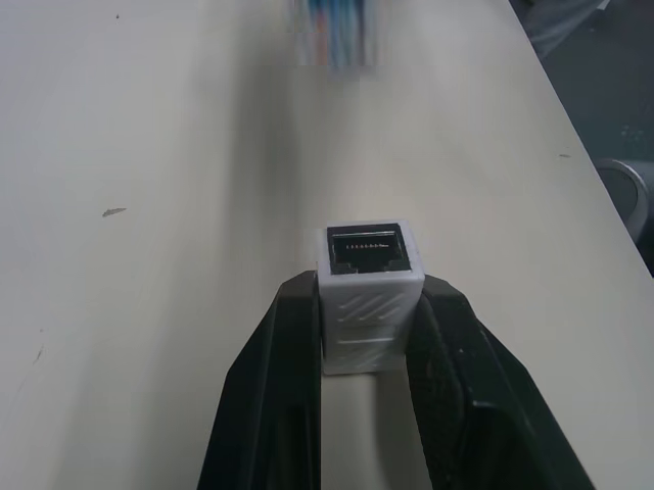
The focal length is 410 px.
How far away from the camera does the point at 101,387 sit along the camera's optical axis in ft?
0.31

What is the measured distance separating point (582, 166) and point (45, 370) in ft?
0.56

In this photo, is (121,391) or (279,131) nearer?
(121,391)

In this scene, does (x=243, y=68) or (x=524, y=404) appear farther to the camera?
(x=243, y=68)

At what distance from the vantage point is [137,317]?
0.10m

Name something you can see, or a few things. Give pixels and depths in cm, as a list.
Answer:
- white coupler (371,290): 7.8 cm

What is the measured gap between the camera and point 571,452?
2.20 inches

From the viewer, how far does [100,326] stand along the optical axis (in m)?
0.10

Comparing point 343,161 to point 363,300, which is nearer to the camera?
point 363,300

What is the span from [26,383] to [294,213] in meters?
0.08

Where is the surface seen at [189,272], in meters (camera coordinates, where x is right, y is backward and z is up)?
(-0.037, -0.110, -0.007)

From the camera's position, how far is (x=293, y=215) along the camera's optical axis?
12.2 centimetres

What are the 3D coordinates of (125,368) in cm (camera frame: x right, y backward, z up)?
(-4.8, -9.6, -2.9)

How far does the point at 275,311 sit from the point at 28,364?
0.07 m

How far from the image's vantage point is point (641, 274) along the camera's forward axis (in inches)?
4.49

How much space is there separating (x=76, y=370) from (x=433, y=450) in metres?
0.08

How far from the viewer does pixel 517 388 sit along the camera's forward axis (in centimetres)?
6.2

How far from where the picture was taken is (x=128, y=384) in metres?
0.09
